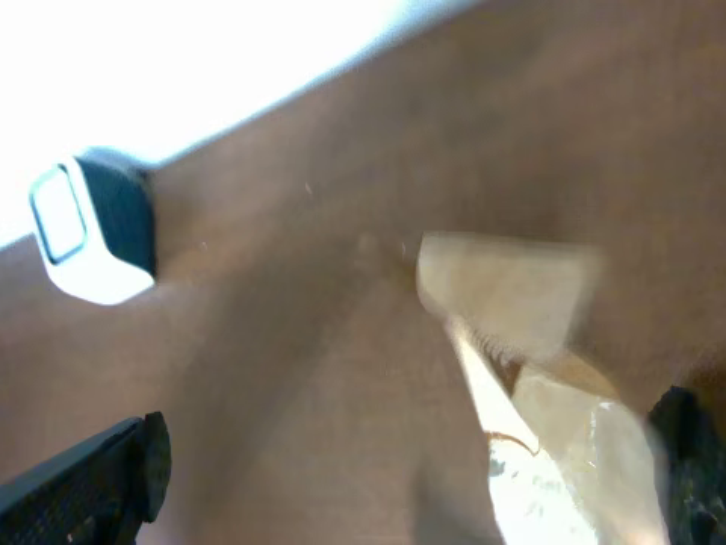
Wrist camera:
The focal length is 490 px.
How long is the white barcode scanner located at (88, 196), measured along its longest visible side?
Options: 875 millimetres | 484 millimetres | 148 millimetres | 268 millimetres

148 millimetres

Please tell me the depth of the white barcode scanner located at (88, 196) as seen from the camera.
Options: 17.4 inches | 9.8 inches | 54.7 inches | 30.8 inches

17.4 inches

